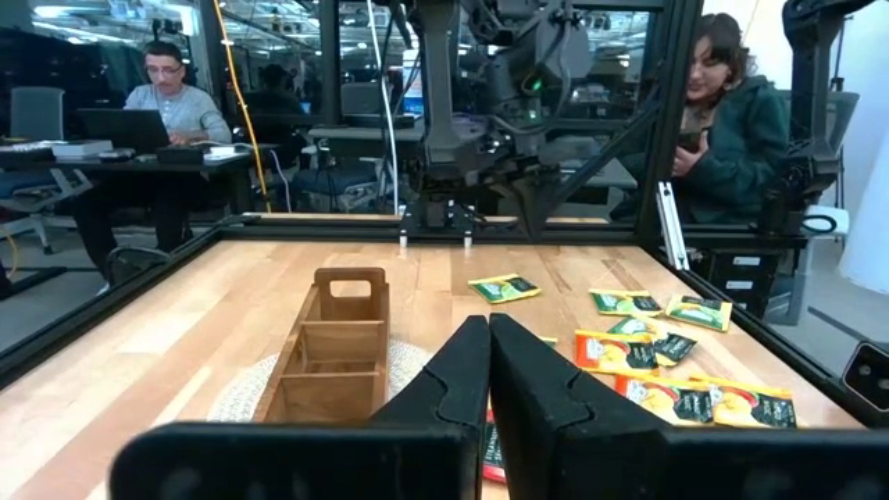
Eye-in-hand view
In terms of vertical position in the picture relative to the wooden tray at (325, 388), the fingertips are further up.
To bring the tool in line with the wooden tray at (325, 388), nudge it left.
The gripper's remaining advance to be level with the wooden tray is 165 mm.
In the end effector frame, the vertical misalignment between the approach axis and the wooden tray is 139 mm down.
